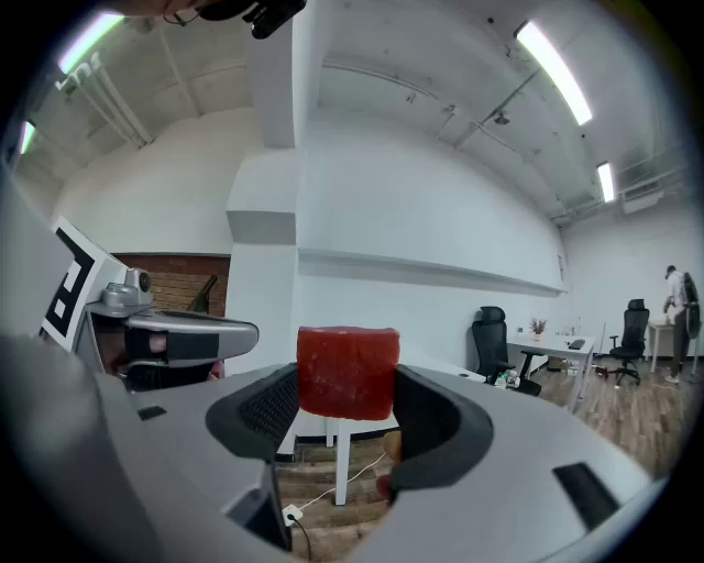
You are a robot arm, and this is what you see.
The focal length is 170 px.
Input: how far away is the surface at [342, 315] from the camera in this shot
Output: Roughly 114.2cm
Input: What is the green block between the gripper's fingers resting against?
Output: The block is red, not green, and it's against the black fingers.
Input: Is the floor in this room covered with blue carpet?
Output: No, the floor has a brown wood look.
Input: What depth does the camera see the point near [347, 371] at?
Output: Roughly 8.6cm
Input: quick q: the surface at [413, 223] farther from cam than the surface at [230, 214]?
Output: Yes
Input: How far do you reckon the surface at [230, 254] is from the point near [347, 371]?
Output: Roughly 114.5cm
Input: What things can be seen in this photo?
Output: There is a gripper with black fingers, a red block-like object, white tables, black office chairs, a small plant, a person, ceiling lights, a white power strip with a cable, and a black-and-white marker.
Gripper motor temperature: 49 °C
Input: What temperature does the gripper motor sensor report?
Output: The gripper motor sensor reports 49 °C.
